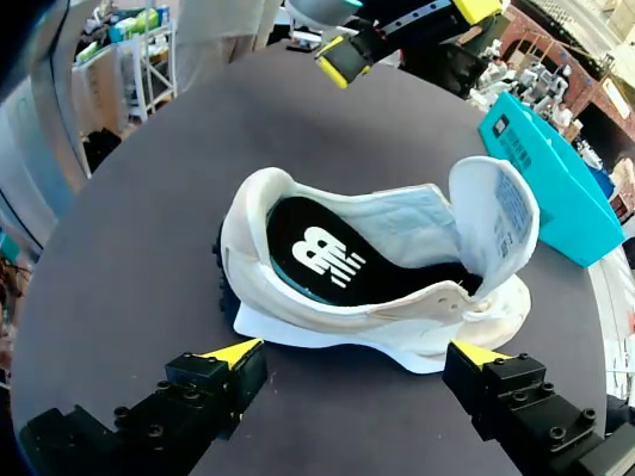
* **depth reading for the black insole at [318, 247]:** 15.1 centimeters
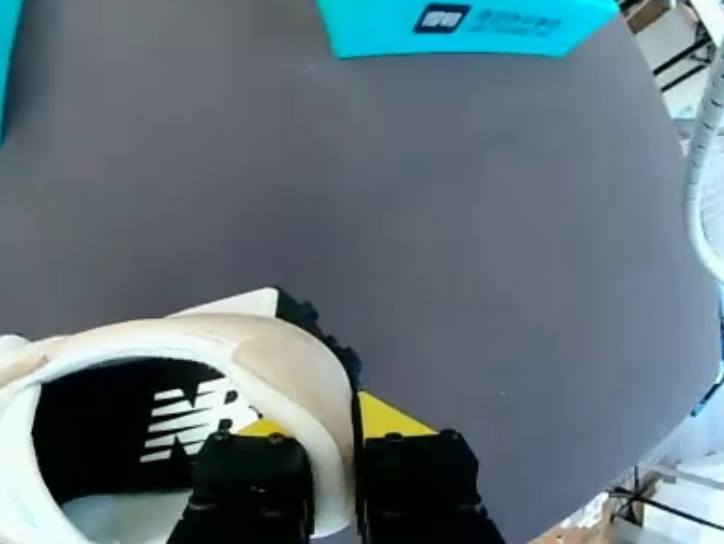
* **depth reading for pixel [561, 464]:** 42.0 centimeters
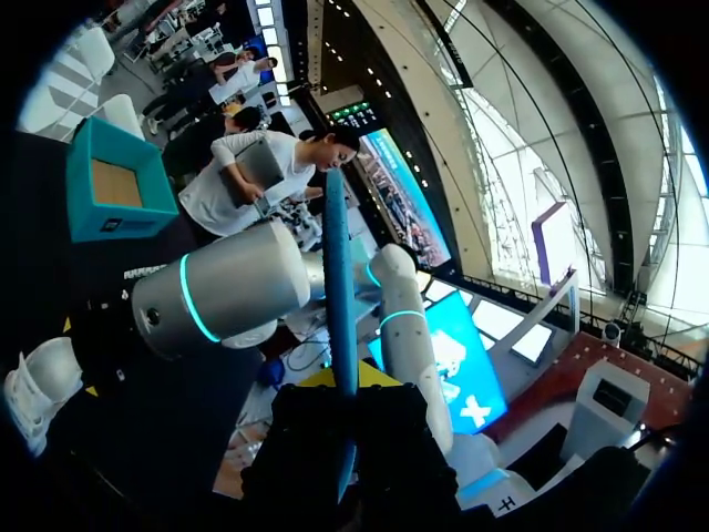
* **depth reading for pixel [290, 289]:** 20.1 centimeters
